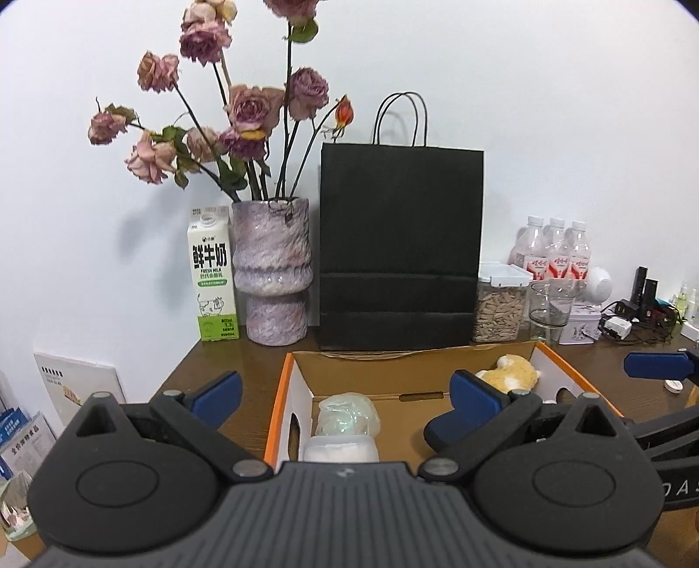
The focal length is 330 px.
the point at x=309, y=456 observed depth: 0.26 m.
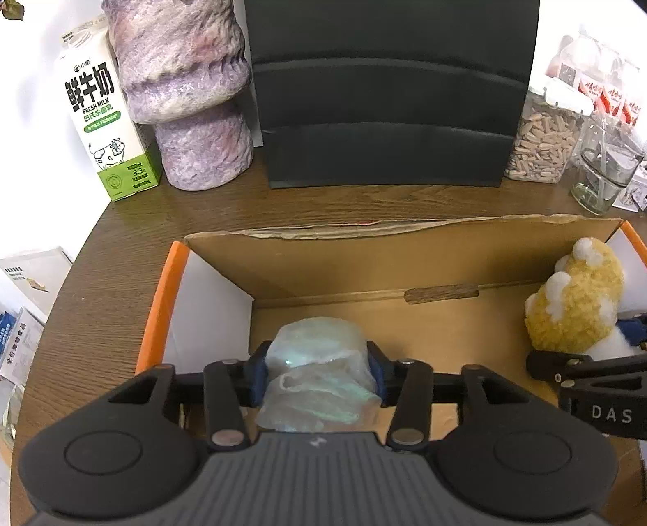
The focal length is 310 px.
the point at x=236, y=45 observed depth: 0.23 m.
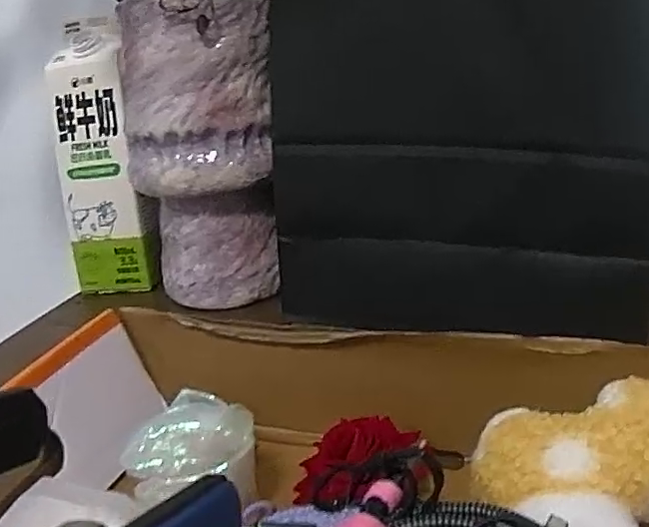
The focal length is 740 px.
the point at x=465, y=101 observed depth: 0.44 m.
